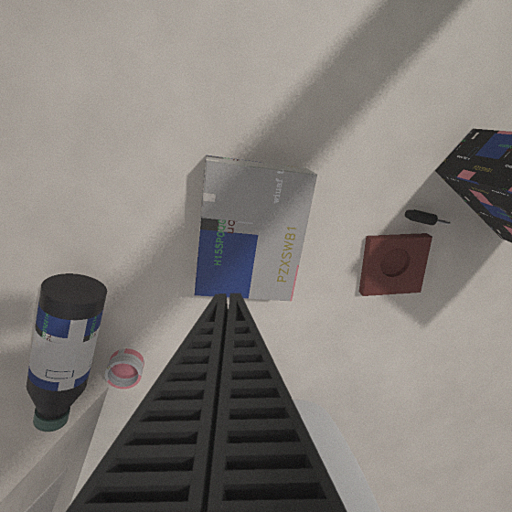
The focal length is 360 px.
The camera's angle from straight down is 24 degrees.
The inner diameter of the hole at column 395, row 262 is 3cm.
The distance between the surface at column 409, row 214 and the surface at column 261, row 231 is 15cm.
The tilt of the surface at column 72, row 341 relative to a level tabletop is 24 degrees.
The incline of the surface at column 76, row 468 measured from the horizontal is 90 degrees.
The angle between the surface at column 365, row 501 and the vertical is 1 degree.
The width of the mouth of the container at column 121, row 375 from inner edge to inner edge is 3cm.
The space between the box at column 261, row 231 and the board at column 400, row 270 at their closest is 7cm.
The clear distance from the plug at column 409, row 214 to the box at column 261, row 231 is 10cm.
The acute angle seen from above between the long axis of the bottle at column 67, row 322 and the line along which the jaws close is 69 degrees.
